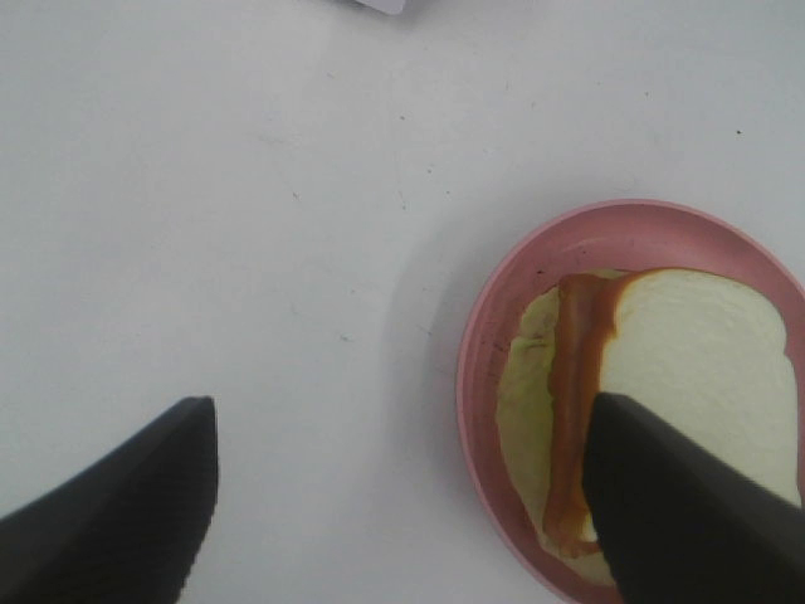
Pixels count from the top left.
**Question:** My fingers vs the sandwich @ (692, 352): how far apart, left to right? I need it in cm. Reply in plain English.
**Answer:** Compared with the fingertips, the sandwich @ (692, 352) sits off to the side by 14.1 cm right.

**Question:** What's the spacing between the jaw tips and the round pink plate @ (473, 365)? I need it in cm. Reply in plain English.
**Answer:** Distance from the fingertips to the round pink plate @ (473, 365): 20.2 cm.

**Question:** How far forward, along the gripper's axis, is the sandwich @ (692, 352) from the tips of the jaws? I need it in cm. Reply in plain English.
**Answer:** Ignoring sideways offset, the sandwich @ (692, 352) is ahead of the fingertips along the gripper's axis by 16.4 cm.

